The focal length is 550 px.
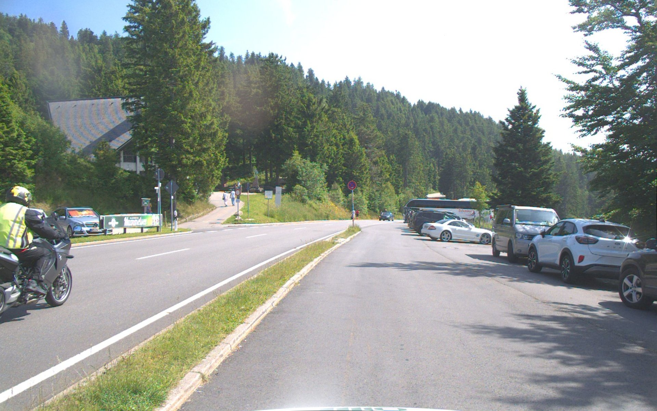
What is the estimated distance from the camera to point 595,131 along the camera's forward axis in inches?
704

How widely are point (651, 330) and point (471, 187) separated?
153ft

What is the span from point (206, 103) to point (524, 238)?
3777 centimetres

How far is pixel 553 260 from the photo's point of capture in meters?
14.3

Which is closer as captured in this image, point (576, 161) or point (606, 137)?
point (606, 137)

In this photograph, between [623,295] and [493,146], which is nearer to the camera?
[623,295]

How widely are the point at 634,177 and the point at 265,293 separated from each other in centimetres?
1224

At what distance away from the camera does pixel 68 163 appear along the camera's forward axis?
4674 cm

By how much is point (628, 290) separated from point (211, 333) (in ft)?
24.8

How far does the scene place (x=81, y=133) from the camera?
7387cm

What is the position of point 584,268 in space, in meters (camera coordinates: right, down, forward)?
(5.76, 1.46, 12.72)

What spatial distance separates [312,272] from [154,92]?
4010cm

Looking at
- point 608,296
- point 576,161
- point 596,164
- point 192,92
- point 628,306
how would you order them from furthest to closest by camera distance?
point 192,92, point 576,161, point 596,164, point 608,296, point 628,306

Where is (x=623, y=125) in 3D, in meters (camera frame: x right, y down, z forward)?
(8.74, -2.21, 16.65)

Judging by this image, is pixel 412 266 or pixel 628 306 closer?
pixel 628 306

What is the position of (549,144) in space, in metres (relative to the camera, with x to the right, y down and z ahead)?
(17.53, -4.44, 44.87)

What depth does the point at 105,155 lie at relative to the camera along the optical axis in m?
48.8

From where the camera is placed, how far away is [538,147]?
44.4 meters

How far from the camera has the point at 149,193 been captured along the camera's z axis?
47.2 m

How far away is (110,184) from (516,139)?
3419 centimetres

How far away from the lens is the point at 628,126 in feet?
61.1

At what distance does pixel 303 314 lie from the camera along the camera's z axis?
26.0ft

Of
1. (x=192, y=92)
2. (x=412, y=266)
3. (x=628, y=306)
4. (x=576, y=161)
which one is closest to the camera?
(x=628, y=306)
